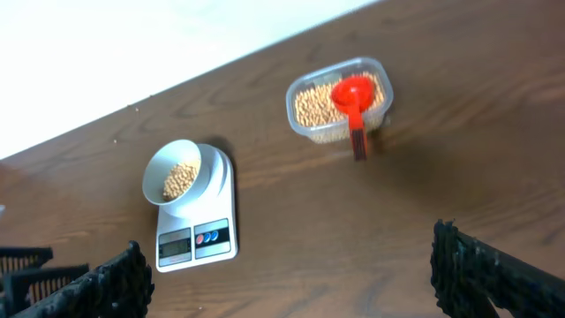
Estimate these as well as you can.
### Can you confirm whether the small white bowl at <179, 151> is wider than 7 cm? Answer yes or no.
Yes

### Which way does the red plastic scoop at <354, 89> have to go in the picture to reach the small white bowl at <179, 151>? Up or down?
Down

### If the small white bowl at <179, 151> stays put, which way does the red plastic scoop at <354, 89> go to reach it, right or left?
Left

